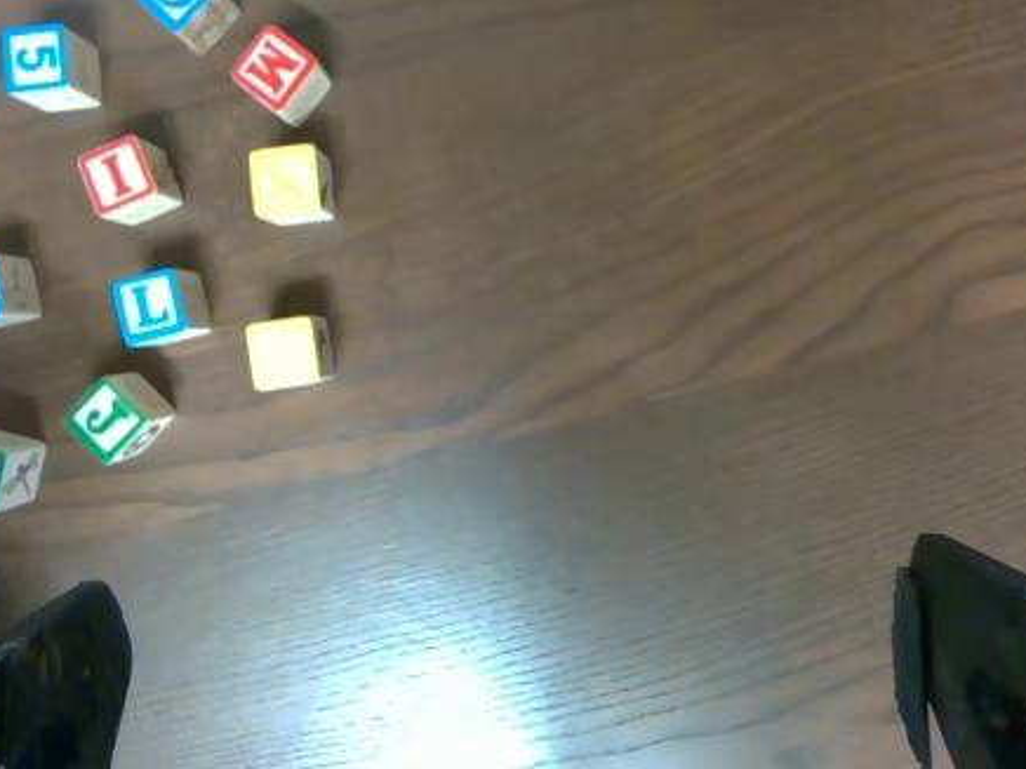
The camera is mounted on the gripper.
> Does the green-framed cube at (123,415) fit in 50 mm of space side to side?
yes
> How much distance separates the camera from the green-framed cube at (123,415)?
0.351 m
